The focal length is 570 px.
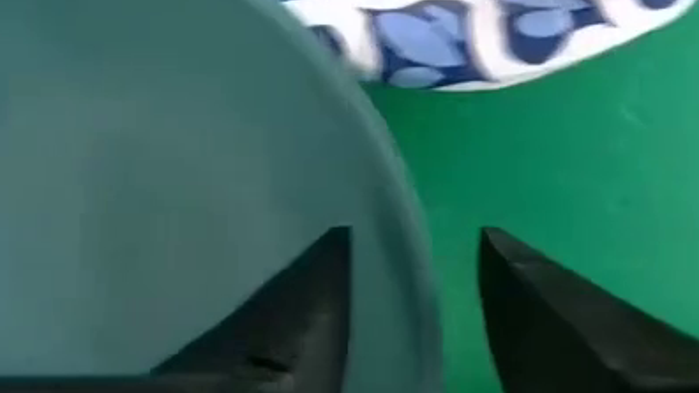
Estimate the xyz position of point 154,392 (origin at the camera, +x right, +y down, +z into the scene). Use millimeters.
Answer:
(-12, 12, 37)

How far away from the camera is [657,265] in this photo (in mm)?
162

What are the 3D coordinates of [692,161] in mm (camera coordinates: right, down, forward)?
(97, -10, 158)

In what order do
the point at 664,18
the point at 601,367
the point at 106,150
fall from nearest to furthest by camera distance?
the point at 601,367 → the point at 664,18 → the point at 106,150

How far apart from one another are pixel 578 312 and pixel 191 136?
9.7cm

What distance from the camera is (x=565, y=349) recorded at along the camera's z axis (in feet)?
0.232

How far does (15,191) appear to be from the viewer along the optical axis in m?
0.147

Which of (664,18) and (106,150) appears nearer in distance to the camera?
(664,18)

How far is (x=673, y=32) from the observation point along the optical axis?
0.152m

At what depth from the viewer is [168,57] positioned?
0.122 meters

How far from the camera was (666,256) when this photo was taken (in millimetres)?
162

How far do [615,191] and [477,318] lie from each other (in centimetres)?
5.3

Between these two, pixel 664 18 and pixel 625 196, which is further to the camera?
pixel 625 196

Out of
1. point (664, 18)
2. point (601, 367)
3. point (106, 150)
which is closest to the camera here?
point (601, 367)

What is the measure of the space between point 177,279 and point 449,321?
0.075 metres

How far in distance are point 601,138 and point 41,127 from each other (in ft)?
0.473

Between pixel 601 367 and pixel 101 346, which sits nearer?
pixel 601 367

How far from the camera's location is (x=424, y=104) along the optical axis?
0.155 metres

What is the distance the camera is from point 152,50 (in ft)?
0.398

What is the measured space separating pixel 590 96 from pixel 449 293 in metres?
0.067

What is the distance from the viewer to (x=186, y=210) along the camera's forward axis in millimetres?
148

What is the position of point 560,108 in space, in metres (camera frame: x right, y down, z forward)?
(0.058, -0.024, 0.156)

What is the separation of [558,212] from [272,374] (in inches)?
4.78
